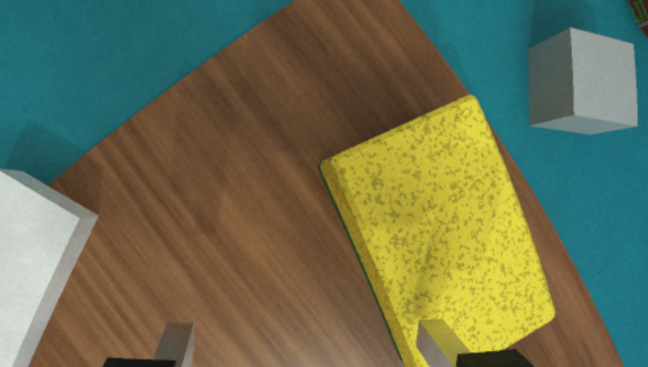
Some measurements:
[request] what is distance of the block at [1, 293] to the camera
Roughly is fine.
[reply] 17 cm
[request] what is distance of the cube at [582, 83] to the camera
Roughly is fine.
[reply] 20 cm
[request] what is distance of the sponge at [440, 233] to the camera
Roughly is fine.
[reply] 18 cm
[request] what is distance of the spot at pixel [467, 17] to the camera
Roughly is fine.
[reply] 23 cm
[request] what is distance of the spot at pixel [92, 287] to the camera
Roughly is fine.
[reply] 20 cm
[request] what is distance of the spot at pixel [426, 188] to the camera
Roughly is fine.
[reply] 18 cm
[request] What distance separates the spot at pixel [92, 287] from the spot at pixel [569, 176]? Roughly is fine.
[reply] 22 cm
